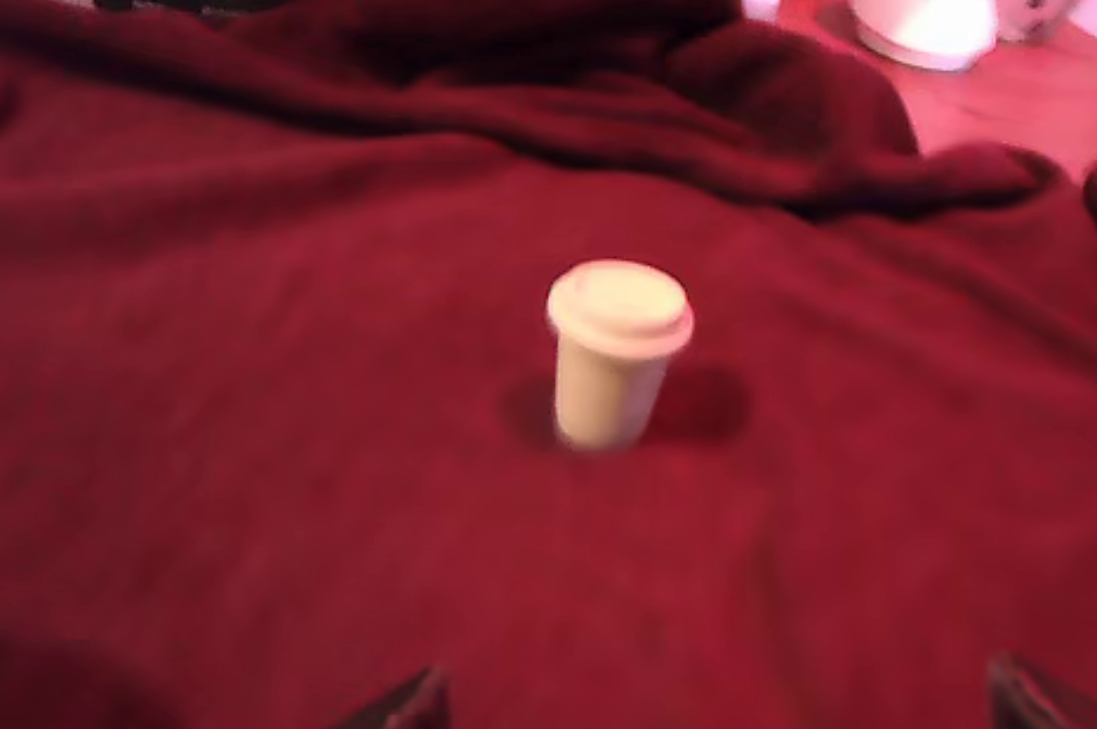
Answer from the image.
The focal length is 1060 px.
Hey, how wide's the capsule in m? approx. 0.029 m
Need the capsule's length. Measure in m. approx. 0.047 m
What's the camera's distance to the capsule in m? approx. 0.250 m
